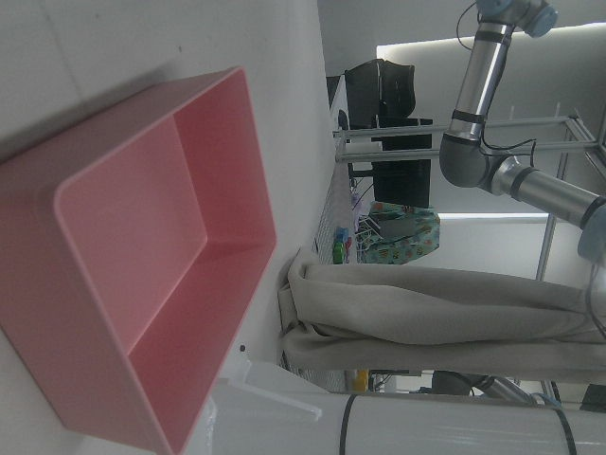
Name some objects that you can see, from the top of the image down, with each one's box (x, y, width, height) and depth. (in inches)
1. pink plastic box: [0, 68, 276, 386], 18.1 in
2. beige cloth: [279, 250, 327, 134], 35.1 in

